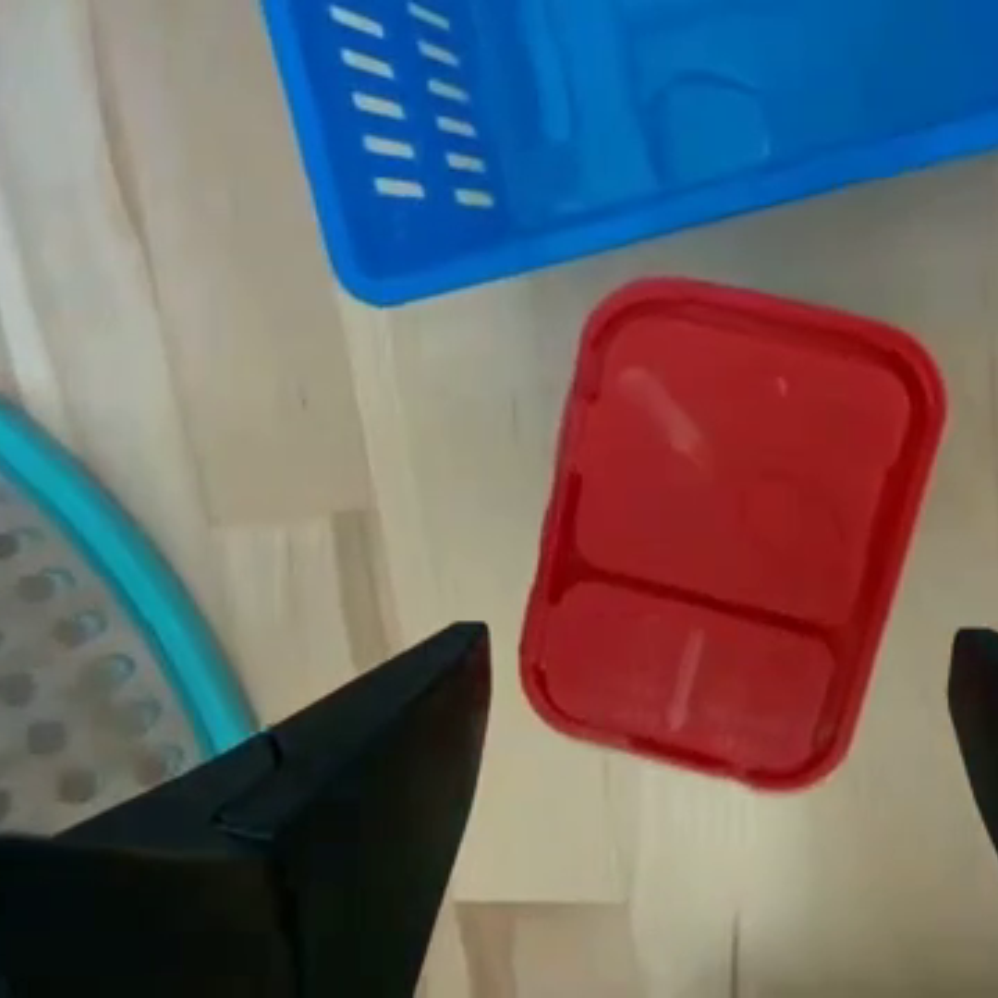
Prompt: Would the blue tray at (x=849, y=112) mostly fit inside a crop of the image's right half?
Response: yes

Prompt: A person stands in front of the camera, facing it. Which of their hands, left or right, is nearer to the blue tray at (x=849, y=112)?
Response: left

